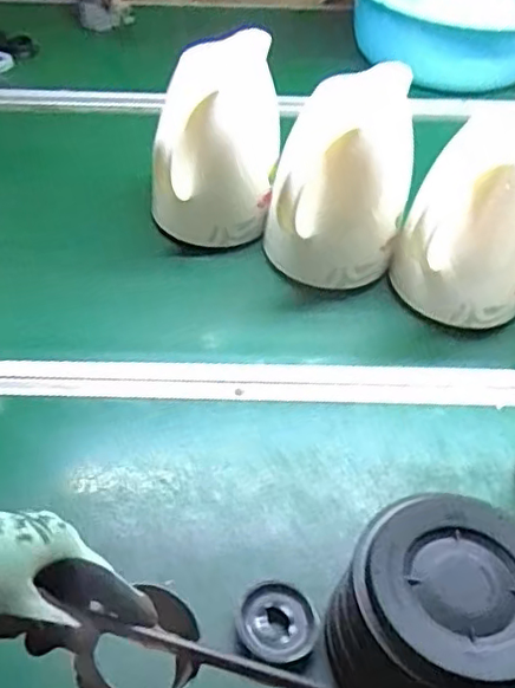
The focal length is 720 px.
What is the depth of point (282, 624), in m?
0.576
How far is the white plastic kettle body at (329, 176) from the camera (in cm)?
81.4
